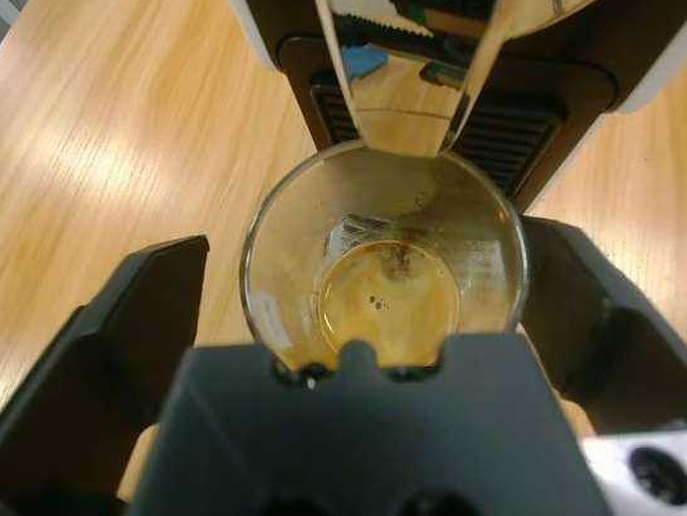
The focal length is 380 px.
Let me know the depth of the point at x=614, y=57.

78 millimetres

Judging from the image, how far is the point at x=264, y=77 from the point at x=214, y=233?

112 millimetres

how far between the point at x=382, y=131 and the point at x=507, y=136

53 millimetres

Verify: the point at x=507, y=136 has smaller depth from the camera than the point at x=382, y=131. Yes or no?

no

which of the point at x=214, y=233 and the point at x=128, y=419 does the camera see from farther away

the point at x=214, y=233

